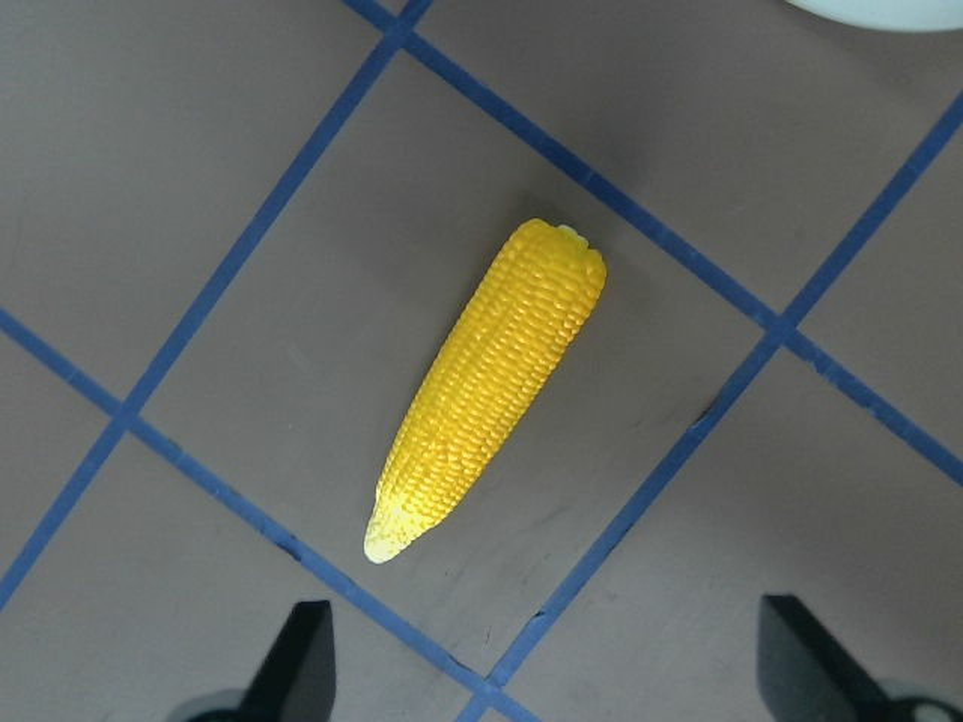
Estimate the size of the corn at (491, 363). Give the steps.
Actual size: about 18.7 cm
Edge pixels: (367, 554), (577, 233)
Apparent size = sqrt((577 - 367)^2 + (554 - 233)^2) = 384 px
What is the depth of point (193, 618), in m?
0.379
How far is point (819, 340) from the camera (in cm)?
34.7
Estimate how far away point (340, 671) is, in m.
0.377
